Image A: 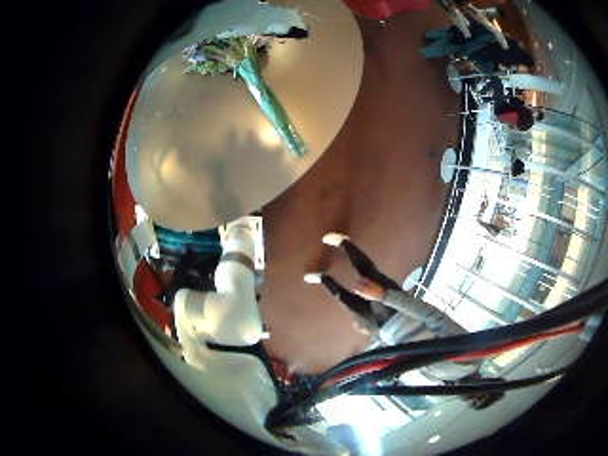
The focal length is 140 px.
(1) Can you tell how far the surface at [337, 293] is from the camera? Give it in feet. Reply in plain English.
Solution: The range from the camera to the surface at [337, 293] is 3.7 ft.
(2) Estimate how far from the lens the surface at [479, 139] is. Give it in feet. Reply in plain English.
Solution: The surface at [479, 139] has a depth from the camera of 6.6 ft.
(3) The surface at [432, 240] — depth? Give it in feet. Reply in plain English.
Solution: Measured from the camera, the surface at [432, 240] is 8.4 ft away.
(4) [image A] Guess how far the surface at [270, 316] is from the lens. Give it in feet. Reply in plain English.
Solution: The camera is separated from the surface at [270, 316] by 3.7 ft.
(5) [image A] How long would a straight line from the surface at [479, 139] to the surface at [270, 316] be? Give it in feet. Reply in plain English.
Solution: The vector from the surface at [479, 139] to the surface at [270, 316] has a length of 13.4 ft.
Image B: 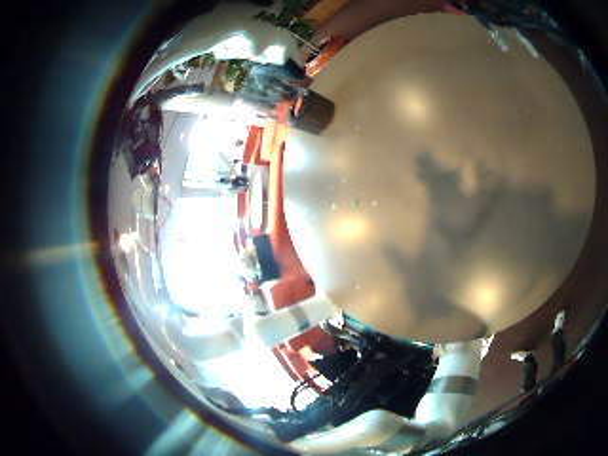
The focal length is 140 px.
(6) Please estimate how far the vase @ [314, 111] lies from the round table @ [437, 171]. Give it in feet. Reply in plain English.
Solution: The 3D distance between the vase @ [314, 111] and the round table @ [437, 171] comes to 1.1 ft.
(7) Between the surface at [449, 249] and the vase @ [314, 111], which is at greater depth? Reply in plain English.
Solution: Of the surface at [449, 249] and the vase @ [314, 111], the camera is farther from the vase @ [314, 111].
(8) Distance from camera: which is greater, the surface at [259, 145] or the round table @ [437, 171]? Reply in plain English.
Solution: Measured from the camera, the farther of the surface at [259, 145] and the round table @ [437, 171] is the surface at [259, 145].
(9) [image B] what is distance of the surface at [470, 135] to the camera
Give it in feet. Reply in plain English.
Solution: Along the camera's viewing axis, the surface at [470, 135] is 0.6 ft out.
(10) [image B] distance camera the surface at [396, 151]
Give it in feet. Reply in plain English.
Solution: The camera depth at the surface at [396, 151] is 0.8 ft.
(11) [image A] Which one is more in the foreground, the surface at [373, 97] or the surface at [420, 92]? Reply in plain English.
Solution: Of the surface at [373, 97] and the surface at [420, 92], the lower depth value goes to the surface at [373, 97].
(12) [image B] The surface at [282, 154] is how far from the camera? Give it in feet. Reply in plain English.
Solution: The surface at [282, 154] sits 3.0 ft from the camera.
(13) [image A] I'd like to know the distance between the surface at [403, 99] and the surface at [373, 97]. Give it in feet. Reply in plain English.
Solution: Taking depth into account, the surface at [403, 99] and the surface at [373, 97] are 1.4 ft apart.
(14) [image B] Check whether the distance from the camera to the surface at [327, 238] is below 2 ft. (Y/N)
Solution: Y
